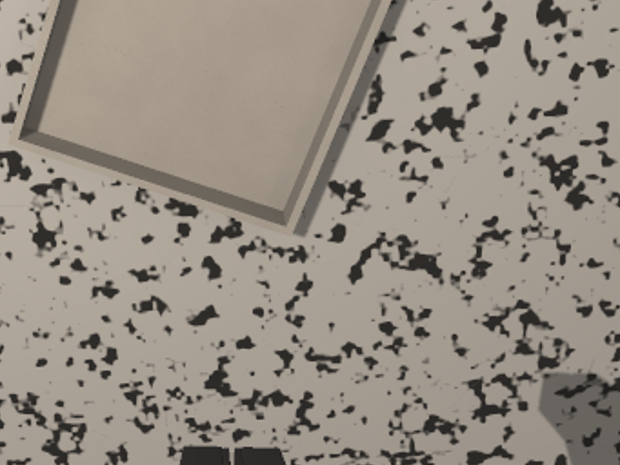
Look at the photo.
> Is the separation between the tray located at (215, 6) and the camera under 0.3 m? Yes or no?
no
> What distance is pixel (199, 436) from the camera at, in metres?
0.442 m
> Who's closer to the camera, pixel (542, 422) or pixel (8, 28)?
pixel (8, 28)
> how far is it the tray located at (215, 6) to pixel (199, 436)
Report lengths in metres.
0.197 m
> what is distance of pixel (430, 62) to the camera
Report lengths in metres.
0.380 m
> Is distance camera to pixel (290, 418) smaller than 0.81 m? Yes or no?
yes
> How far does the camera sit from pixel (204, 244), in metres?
0.402 m
